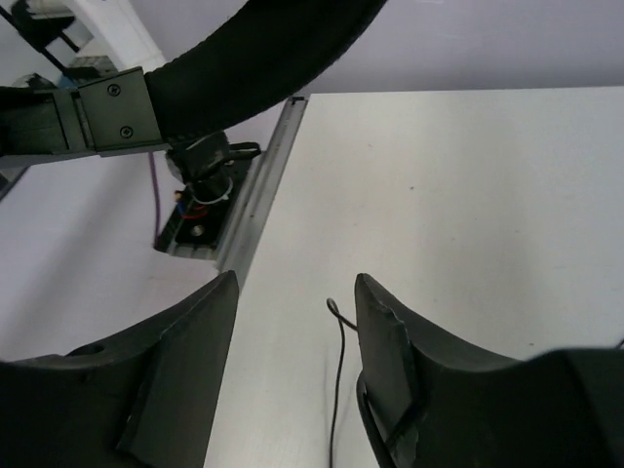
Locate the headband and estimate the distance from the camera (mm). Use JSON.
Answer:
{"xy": [263, 58], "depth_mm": 122}

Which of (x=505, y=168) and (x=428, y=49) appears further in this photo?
(x=428, y=49)

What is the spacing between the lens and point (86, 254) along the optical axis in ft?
1.955

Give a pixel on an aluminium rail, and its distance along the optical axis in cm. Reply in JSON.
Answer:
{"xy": [258, 185], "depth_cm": 63.6}

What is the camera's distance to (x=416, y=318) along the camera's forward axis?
9.9cm

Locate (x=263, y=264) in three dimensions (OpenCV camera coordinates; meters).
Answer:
(-0.067, 0.034, 0.527)

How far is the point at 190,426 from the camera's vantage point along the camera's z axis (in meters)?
0.098

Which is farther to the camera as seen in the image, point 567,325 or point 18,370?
point 567,325

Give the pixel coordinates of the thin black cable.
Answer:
[336, 390]

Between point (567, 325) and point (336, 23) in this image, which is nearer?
point (336, 23)

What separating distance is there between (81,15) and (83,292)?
0.360 meters

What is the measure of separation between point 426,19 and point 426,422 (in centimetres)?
72.3

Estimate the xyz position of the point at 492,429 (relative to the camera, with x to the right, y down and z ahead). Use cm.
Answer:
(2.3, 2.4, 4.9)

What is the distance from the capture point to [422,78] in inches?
28.48

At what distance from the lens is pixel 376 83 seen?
750mm

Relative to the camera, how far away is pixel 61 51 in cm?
163.7

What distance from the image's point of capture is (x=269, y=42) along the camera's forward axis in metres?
0.117

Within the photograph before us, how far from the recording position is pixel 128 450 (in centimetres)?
7.0

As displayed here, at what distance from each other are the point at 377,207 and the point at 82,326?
442 mm

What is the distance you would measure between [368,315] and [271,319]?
360mm
